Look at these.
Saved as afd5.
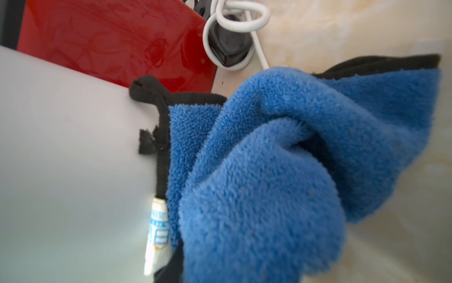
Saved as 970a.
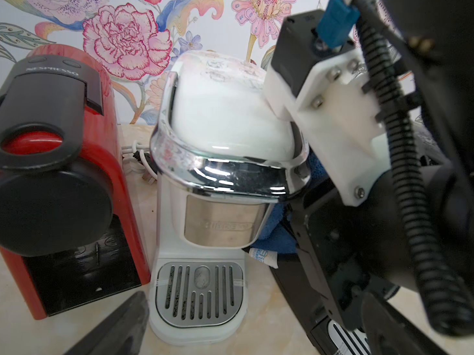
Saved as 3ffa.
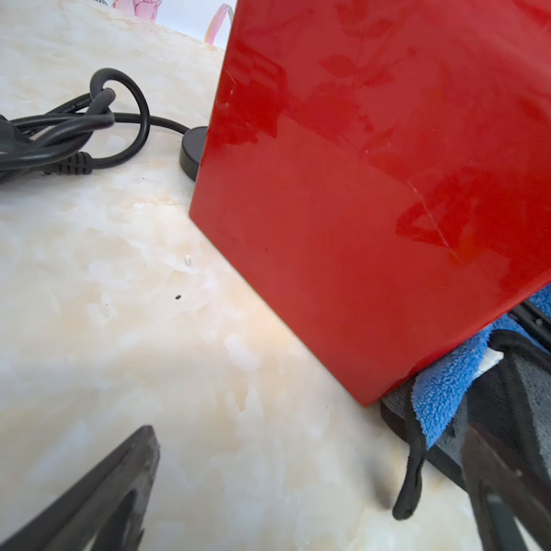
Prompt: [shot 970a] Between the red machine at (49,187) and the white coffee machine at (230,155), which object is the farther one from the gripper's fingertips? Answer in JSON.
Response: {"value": "red machine"}

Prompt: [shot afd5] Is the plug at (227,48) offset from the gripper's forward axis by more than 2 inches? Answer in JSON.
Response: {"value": true}

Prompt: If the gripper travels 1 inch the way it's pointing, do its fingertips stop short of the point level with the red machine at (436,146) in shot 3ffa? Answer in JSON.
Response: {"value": true}

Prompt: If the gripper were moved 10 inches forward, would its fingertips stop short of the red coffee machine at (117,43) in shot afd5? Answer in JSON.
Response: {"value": false}

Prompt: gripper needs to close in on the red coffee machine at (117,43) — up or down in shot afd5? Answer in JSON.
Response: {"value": "up"}

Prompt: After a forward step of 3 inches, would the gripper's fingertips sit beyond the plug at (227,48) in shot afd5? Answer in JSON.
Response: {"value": false}

